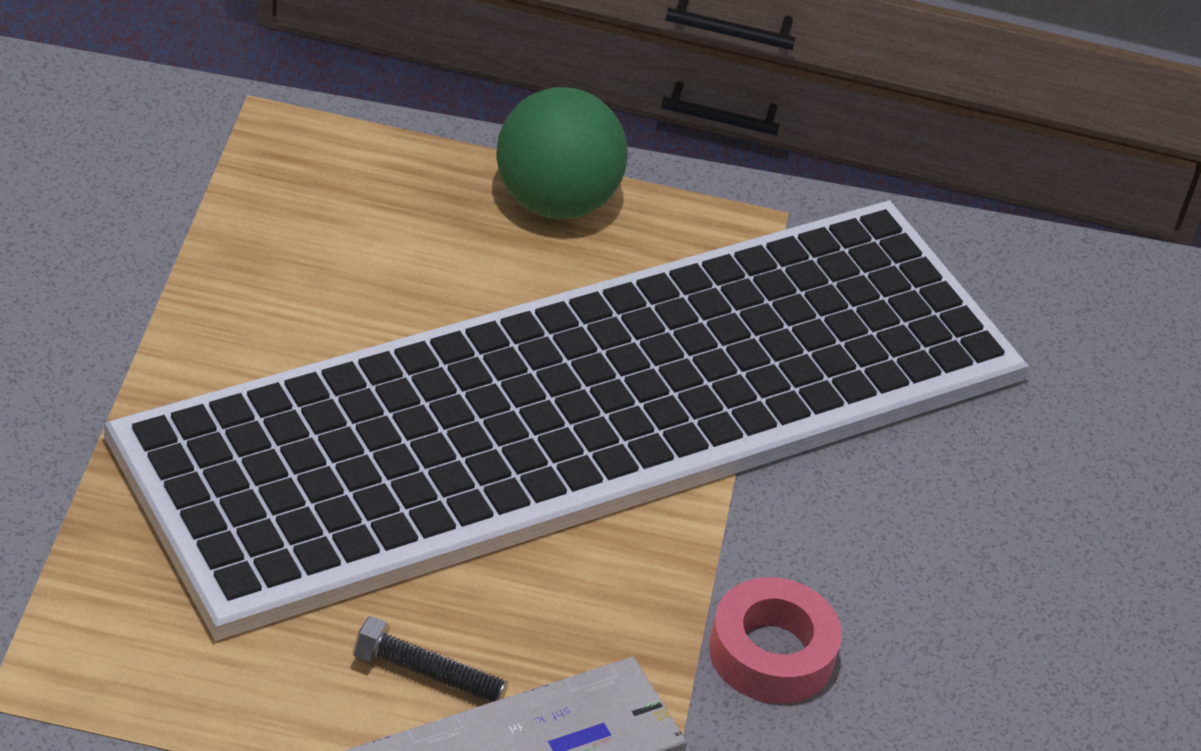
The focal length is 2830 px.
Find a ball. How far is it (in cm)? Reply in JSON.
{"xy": [562, 153], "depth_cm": 140.5}
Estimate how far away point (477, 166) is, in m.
1.474
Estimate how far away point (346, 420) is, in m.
1.317
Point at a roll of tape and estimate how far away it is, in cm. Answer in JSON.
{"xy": [764, 666], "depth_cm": 124.0}
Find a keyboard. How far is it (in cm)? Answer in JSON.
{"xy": [551, 414], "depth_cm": 133.2}
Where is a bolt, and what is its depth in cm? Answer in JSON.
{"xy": [424, 661], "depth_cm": 122.4}
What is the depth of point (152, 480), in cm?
127.5
